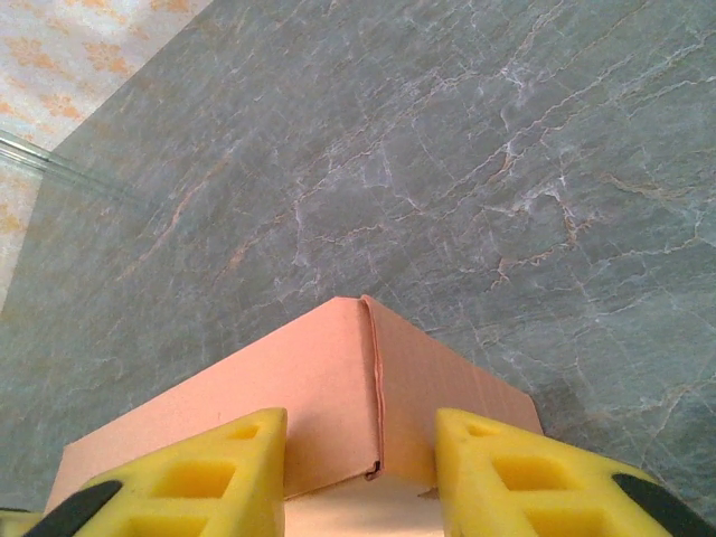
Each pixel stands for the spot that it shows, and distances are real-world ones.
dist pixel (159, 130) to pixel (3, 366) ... 0.372 metres
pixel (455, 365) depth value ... 0.127 metres
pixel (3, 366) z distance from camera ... 0.552 metres
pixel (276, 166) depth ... 0.313 metres
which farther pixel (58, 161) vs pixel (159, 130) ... pixel (58, 161)
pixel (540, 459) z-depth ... 0.071 metres
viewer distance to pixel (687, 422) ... 0.135 metres
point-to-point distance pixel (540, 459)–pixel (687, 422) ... 0.099 metres
